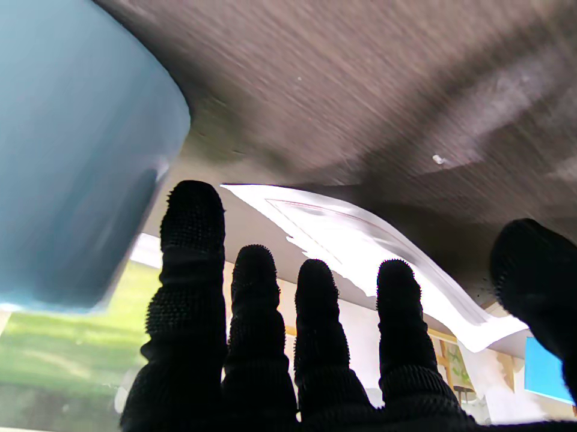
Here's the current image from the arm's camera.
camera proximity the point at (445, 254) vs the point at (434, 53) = point at (434, 53)
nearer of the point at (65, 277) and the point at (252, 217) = point at (65, 277)
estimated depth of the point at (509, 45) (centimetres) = 5
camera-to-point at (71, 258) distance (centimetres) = 7
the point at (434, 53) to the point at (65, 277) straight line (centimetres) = 9
